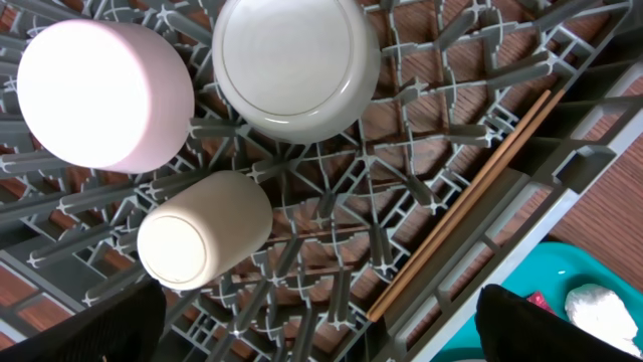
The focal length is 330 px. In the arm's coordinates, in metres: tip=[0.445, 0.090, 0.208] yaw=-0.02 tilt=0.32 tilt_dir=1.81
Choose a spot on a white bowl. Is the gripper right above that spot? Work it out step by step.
White bowl: pixel (295, 48)
Spot straight below the gripper: (340, 188)
Offset right in the picture ~ -0.026 m
Offset up in the picture ~ 0.099 m
Picture right, in the arm's axes = (cos(yaw), sin(yaw)) = (cos(-0.02), sin(-0.02)) = (1.000, -0.020)
Picture up, in the arm's axes = (-sin(yaw), cos(yaw)) = (0.020, 1.000)
Move = offset right * picture right + offset up * picture up = -0.026 * (1.000, -0.020) + 0.099 * (0.020, 1.000) = (-0.024, 0.100) m
Goal = tip + move = (0.445, 0.090) + (-0.024, 0.100) = (0.421, 0.190) m
Distance to move = sqrt((-0.024)**2 + 0.100**2) = 0.103 m
Lined up (within 0.02 m)? 0.103 >= 0.02, so no
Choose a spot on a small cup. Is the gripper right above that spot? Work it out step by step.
Small cup: pixel (208, 227)
Spot straight below the gripper: (340, 188)
Offset right in the picture ~ -0.079 m
Offset up in the picture ~ -0.011 m
Picture right, in the arm's axes = (cos(yaw), sin(yaw)) = (cos(-0.02), sin(-0.02)) = (1.000, -0.020)
Picture up, in the arm's axes = (-sin(yaw), cos(yaw)) = (0.020, 1.000)
Move = offset right * picture right + offset up * picture up = -0.079 * (1.000, -0.020) + (-0.011) * (0.020, 1.000) = (-0.079, -0.009) m
Goal = tip + move = (0.445, 0.090) + (-0.079, -0.009) = (0.366, 0.081) m
Distance to move = sqrt((-0.079)**2 + (-0.009)**2) = 0.080 m
Lined up (within 0.02 m)? 0.080 >= 0.02, so no
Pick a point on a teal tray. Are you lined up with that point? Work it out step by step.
Teal tray: pixel (559, 267)
Spot straight below the gripper: (340, 188)
Offset right in the picture ~ 0.198 m
Offset up in the picture ~ -0.071 m
Picture right, in the arm's axes = (cos(yaw), sin(yaw)) = (cos(-0.02), sin(-0.02)) = (1.000, -0.020)
Picture up, in the arm's axes = (-sin(yaw), cos(yaw)) = (0.020, 1.000)
Move = offset right * picture right + offset up * picture up = 0.198 * (1.000, -0.020) + (-0.071) * (0.020, 1.000) = (0.197, -0.075) m
Goal = tip + move = (0.445, 0.090) + (0.197, -0.075) = (0.642, 0.015) m
Distance to move = sqrt(0.197**2 + (-0.075)**2) = 0.211 m
Lined up (within 0.02 m)? 0.211 >= 0.02, so no
